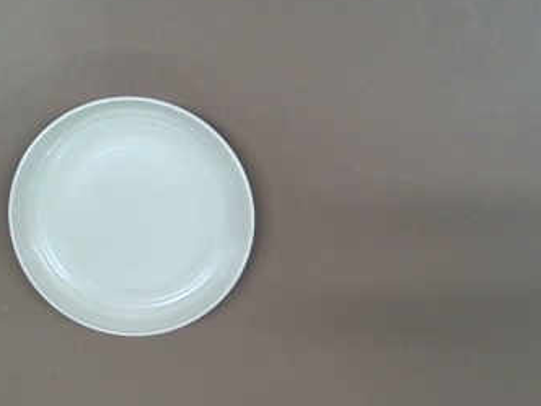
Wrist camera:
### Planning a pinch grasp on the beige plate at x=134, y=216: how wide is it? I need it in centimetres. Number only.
19.9

